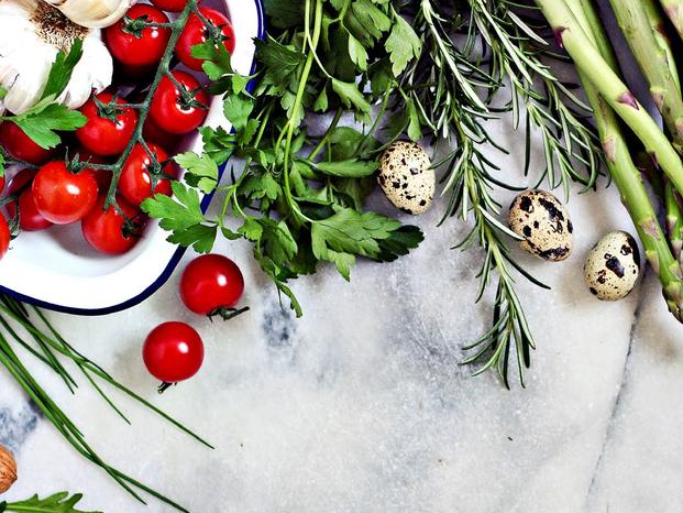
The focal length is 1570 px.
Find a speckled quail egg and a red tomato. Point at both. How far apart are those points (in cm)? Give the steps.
Speckled quail egg: at (407, 176), depth ≈ 69.0 cm
Red tomato: at (64, 193), depth ≈ 64.6 cm
Gap in the image plane ≈ 13.9 cm
Depth gap = 69.0 - 64.6 = 4.4 cm
Distance = √(gap in the image plane² + depth gap²) = √(13.9² + 4.4²) = 14.6 cm
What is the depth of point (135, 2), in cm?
65.7
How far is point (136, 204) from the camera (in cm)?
66.7
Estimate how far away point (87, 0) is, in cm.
63.0
